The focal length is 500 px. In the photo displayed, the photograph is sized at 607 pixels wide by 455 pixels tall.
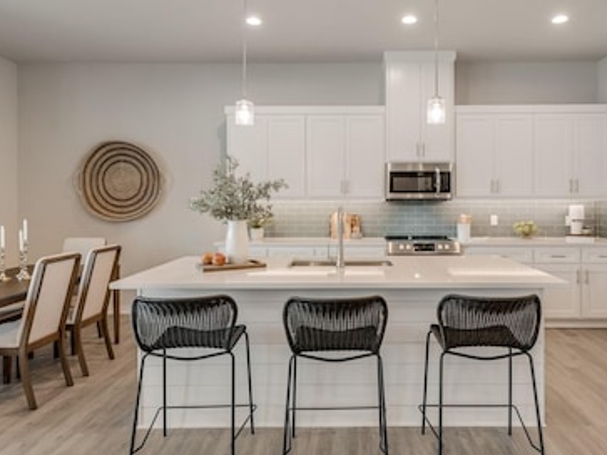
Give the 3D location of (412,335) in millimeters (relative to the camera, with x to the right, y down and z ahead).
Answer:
(639, 619, 2917)

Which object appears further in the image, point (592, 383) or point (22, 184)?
point (22, 184)

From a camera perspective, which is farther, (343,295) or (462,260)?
(462,260)

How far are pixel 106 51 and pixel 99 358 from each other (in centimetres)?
313

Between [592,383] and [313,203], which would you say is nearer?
[592,383]

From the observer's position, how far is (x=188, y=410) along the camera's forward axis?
10.2 ft

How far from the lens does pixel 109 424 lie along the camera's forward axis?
326 centimetres

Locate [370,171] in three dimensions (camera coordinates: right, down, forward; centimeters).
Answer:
(75, -62, 544)

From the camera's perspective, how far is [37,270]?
3480 mm

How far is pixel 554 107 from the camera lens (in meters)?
5.19

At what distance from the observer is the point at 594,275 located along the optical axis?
4939 mm

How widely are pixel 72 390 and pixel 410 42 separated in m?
4.19

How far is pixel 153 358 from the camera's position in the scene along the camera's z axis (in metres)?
3.13

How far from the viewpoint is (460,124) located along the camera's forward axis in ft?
17.5

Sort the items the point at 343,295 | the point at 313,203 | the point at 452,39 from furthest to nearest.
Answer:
1. the point at 313,203
2. the point at 452,39
3. the point at 343,295

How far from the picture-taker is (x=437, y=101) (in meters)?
3.05

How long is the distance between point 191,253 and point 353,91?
266 centimetres

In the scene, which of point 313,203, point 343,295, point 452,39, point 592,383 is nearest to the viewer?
point 343,295

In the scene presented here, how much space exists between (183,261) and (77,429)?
116 cm

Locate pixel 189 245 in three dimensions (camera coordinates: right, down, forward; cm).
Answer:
(-129, 19, 601)

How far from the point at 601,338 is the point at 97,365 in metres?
4.55

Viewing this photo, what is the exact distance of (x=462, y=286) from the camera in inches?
104

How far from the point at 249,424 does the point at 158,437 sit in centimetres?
51
